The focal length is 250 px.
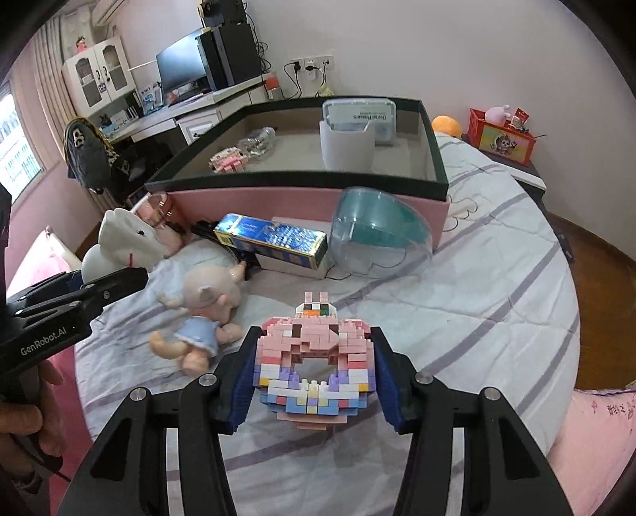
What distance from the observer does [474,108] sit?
0.84 m

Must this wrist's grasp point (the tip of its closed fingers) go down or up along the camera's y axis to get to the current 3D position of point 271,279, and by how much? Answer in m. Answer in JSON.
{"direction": "up", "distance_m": 0.031}

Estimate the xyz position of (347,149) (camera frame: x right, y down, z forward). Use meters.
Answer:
(0.032, -0.114, 0.206)

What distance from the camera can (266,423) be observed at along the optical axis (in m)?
0.11

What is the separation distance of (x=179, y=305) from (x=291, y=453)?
12.7 cm

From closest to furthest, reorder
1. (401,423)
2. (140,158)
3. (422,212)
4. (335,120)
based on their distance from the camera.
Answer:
(401,423) < (422,212) < (335,120) < (140,158)

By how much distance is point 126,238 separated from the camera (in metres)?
0.12

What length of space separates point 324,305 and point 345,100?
258 millimetres

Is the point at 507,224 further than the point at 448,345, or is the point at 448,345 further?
the point at 507,224

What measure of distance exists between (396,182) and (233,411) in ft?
0.48

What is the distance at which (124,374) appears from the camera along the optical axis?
13.7 cm

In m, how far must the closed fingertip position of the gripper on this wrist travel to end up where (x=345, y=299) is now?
0.04

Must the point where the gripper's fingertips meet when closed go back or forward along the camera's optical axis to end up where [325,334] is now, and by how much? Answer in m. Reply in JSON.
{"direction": "back", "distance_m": 0.031}

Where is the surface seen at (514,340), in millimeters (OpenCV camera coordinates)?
(130, 45, 114)

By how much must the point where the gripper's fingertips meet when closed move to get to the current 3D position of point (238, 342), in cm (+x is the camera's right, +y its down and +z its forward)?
(-4.9, 0.9, 1.9)

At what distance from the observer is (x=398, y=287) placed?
0.512 feet

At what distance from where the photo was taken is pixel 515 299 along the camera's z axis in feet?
0.43

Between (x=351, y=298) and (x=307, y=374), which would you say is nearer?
(x=307, y=374)

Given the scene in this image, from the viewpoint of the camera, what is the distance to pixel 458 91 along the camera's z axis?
81.5cm

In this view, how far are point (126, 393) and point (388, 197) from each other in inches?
9.11

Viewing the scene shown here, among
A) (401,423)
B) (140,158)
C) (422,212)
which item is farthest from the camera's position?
(140,158)

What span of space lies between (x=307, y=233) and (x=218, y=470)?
133mm

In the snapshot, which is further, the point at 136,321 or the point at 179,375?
the point at 136,321

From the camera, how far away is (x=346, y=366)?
0.09 metres

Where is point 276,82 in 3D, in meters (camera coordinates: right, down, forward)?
(-0.202, -1.053, 1.050)

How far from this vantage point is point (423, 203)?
0.14 m

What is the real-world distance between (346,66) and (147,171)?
4.827 ft
